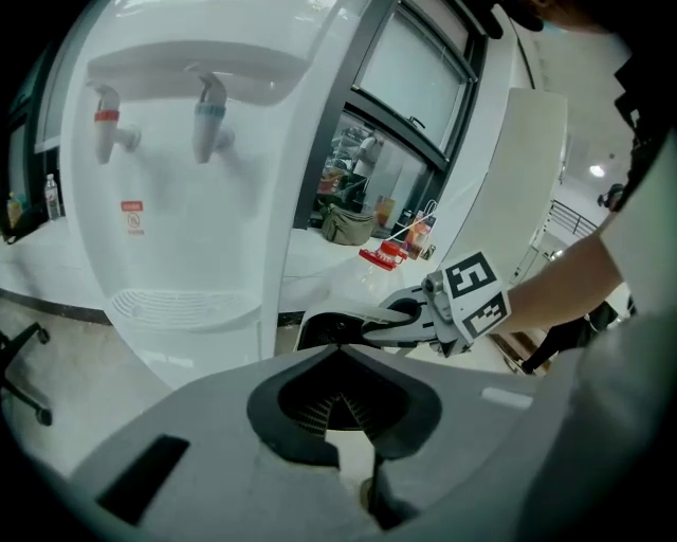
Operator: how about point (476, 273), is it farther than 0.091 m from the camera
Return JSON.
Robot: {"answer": true}
